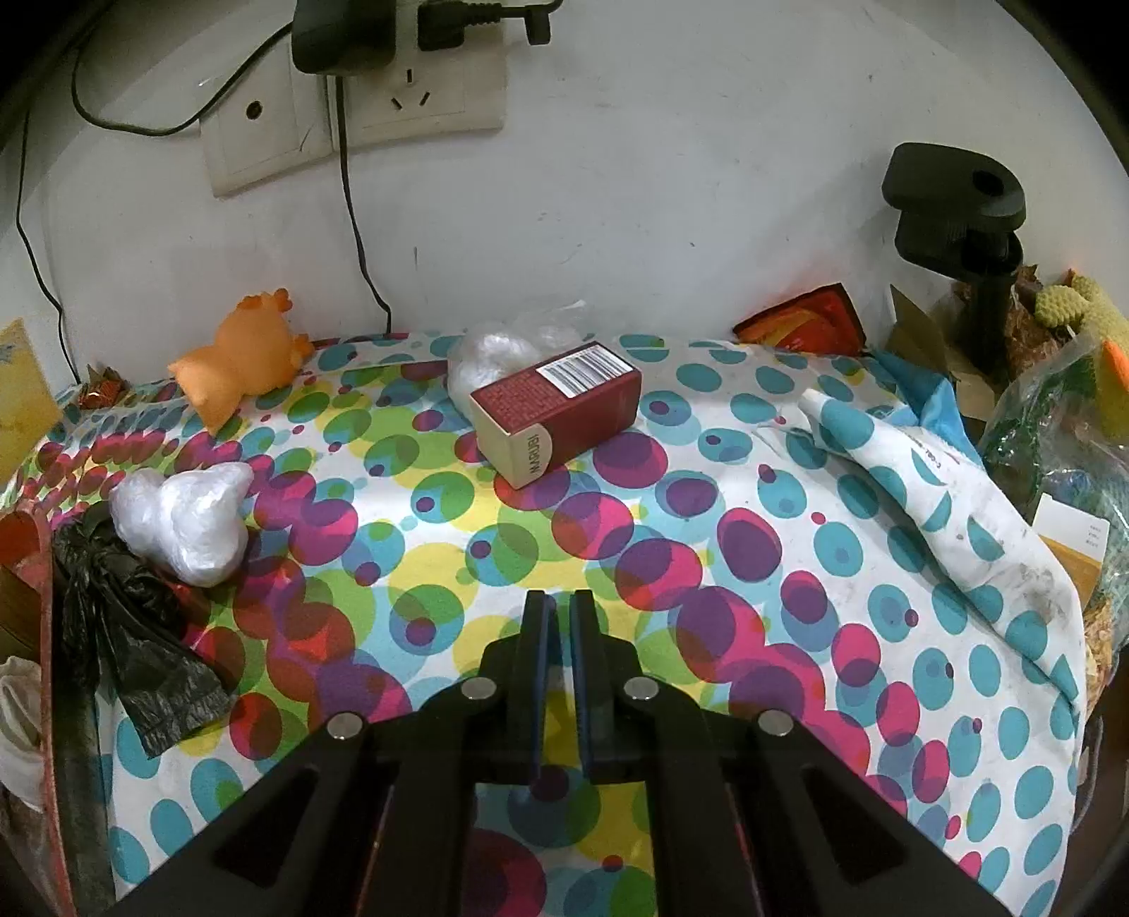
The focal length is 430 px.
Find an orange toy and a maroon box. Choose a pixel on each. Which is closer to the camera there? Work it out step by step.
Orange toy: pixel (256, 355), depth ≈ 18.0 cm
Maroon box: pixel (535, 418), depth ≈ 14.5 cm
Compare the depths: 14.5 < 18.0
Closer to the camera: maroon box
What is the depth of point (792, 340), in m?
0.225
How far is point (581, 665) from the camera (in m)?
0.088
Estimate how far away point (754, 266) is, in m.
0.202
